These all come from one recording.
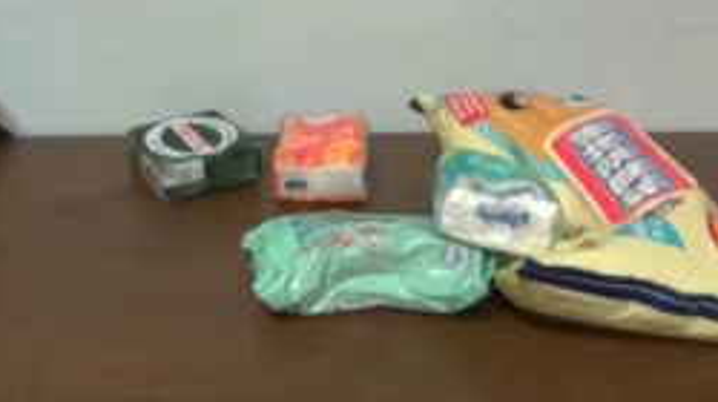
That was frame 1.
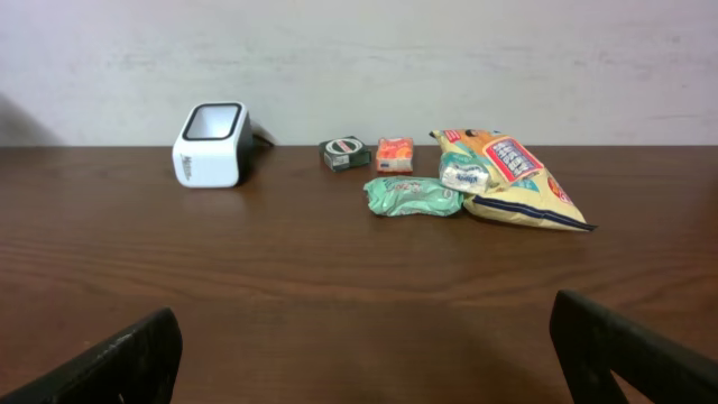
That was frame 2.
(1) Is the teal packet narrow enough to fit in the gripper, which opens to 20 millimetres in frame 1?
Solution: no
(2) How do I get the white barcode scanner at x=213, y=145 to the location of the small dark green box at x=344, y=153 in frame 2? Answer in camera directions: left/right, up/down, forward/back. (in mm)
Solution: right by 169 millimetres, down by 4 millimetres, forward by 48 millimetres
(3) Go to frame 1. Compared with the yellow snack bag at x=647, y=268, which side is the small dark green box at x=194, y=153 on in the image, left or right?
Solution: left
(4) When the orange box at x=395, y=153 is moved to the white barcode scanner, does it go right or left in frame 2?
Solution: left
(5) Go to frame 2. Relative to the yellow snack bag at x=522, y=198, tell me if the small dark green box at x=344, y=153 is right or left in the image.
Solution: left
